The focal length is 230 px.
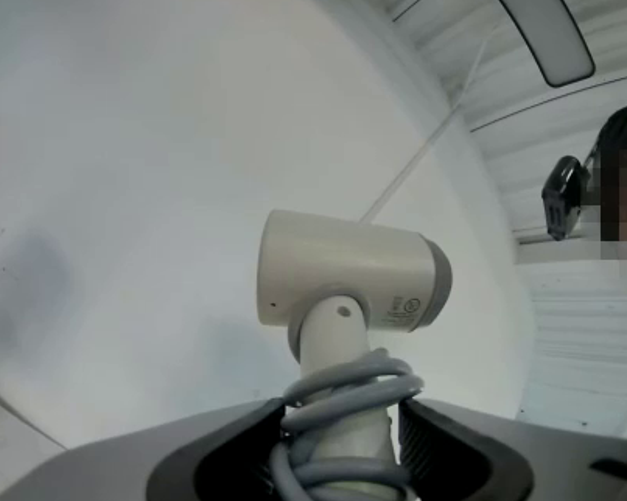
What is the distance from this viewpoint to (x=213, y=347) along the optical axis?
394 mm

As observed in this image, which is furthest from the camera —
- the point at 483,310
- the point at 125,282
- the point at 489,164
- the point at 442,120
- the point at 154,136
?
the point at 489,164

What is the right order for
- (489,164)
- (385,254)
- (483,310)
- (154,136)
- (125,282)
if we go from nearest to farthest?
(385,254) → (125,282) → (154,136) → (483,310) → (489,164)

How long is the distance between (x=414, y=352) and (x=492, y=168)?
129.7 centimetres

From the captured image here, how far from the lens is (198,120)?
0.468m

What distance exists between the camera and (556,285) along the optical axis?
47.18 inches

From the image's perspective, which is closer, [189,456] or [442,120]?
[189,456]

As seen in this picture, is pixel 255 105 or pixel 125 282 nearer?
pixel 125 282

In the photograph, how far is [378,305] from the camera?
0.422 feet

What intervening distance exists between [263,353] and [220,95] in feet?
1.893

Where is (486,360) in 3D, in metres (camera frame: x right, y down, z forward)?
(0.815, 0.505, 0.856)

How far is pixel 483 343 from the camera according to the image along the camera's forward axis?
85.4 centimetres

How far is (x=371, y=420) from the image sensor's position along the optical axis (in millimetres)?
85

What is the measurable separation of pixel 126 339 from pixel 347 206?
1.808ft

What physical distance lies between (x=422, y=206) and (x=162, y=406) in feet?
2.908

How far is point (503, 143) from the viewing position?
107.3cm

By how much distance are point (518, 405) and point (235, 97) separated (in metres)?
2.273

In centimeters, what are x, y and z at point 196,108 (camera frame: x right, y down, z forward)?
(-25.7, -31.4, 47.0)

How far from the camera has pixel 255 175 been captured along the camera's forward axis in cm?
50.4

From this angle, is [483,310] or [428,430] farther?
[483,310]

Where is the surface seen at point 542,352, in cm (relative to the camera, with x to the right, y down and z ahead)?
(225.9, 94.7, 154.8)

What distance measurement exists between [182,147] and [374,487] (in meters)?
0.565

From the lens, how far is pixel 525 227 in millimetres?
1255
